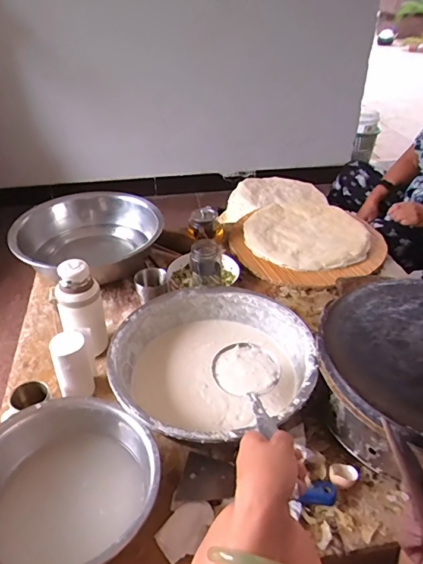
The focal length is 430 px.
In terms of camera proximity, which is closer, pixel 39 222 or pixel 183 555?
pixel 183 555

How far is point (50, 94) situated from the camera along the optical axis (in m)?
2.175

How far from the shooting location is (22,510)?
0.602 m

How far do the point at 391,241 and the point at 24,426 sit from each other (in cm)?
102.6

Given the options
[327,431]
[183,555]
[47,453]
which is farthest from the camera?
[327,431]

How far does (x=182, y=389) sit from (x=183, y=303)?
0.596 feet

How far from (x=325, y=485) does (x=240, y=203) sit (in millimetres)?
1000

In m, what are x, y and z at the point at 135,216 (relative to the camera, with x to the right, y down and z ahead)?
(-0.209, -0.180, 1.189)

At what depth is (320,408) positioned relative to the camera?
0.729 m

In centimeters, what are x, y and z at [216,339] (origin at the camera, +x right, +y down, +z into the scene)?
(1.0, 11.6, 87.0)

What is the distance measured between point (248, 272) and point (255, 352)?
37.6 cm

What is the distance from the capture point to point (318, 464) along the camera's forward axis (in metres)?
0.668

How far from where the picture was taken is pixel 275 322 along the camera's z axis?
842 millimetres

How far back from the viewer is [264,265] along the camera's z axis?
1.094m

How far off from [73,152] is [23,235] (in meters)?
1.452

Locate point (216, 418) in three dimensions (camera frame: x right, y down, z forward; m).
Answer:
(0.008, 0.229, 0.723)

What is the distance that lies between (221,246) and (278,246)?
15.4cm

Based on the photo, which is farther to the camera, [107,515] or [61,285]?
[61,285]

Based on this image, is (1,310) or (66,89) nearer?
(1,310)

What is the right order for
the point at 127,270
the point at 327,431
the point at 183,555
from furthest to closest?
1. the point at 127,270
2. the point at 327,431
3. the point at 183,555

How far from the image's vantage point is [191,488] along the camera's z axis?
64.9 cm

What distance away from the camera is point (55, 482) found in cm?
62.8

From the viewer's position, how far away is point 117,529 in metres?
0.595
